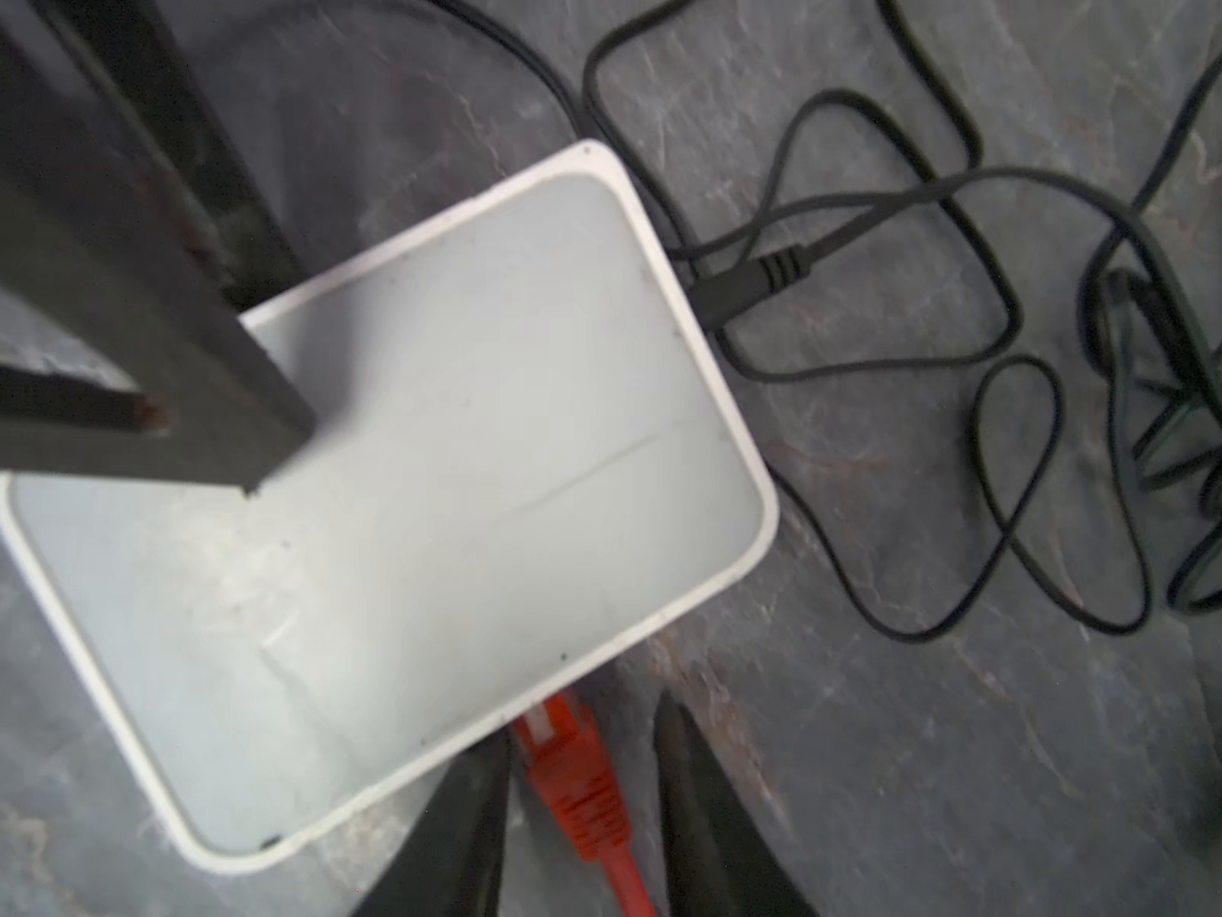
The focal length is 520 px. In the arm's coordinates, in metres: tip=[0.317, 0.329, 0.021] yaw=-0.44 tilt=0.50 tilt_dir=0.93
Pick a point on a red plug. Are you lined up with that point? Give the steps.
Red plug: pixel (566, 763)
Going straight down, the gripper lands at: (575, 735)
Gap right in the image ≈ -0.003 m
Gap up in the image ≈ -0.001 m
Image right, in the arm's axes = (cos(yaw), sin(yaw)) = (cos(-0.44), sin(-0.44)) = (0.905, -0.426)
Image up, in the arm's axes = (-sin(yaw), cos(yaw)) = (0.426, 0.905)
Move = gap right * image right + gap up * image up = -0.003 * (0.905, -0.426) + (-0.001) * (0.426, 0.905) = (-0.003, 0.000) m
New position = tip + move = (0.317, 0.329) + (-0.003, 0.000) = (0.314, 0.329) m
Length of the move = sqrt((-0.003)^2 + 0.000^2) = 0.003 m
Lined up (within 0.02 m)? 0.003 < 0.02, so yes
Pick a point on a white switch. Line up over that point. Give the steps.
White switch: pixel (395, 492)
Going straight down, the gripper lands at: (575, 735)
Gap right in the image ≈ -0.029 m
Gap up in the image ≈ 0.043 m
Image right, in the arm's axes = (cos(yaw), sin(yaw)) = (cos(-0.44), sin(-0.44)) = (0.905, -0.426)
Image up, in the arm's axes = (-sin(yaw), cos(yaw)) = (0.426, 0.905)
Move = gap right * image right + gap up * image up = -0.029 * (0.905, -0.426) + 0.043 * (0.426, 0.905) = (-0.008, 0.051) m
New position = tip + move = (0.317, 0.329) + (-0.008, 0.051) = (0.309, 0.380) m
Length of the move = sqrt((-0.008)^2 + 0.051^2) = 0.052 m
Lined up before the move (within 0.02 m)? 0.052 >= 0.02, so no
